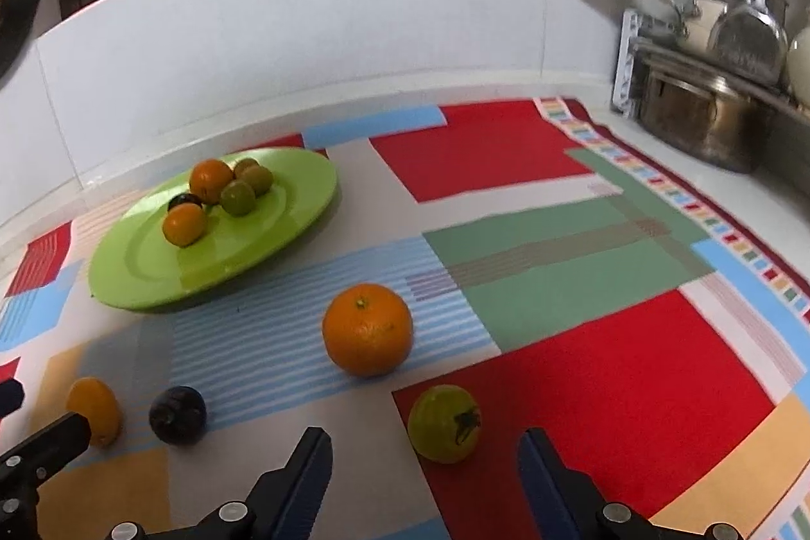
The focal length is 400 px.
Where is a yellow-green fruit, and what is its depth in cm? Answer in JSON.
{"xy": [444, 423], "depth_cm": 13.9}
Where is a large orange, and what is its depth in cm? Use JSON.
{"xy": [368, 327], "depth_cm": 16.2}
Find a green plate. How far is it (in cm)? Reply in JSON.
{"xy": [129, 278], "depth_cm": 22.8}
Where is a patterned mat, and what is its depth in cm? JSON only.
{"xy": [579, 369], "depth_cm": 18.0}
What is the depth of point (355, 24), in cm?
32.3
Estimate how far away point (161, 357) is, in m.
0.192
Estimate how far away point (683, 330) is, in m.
0.193
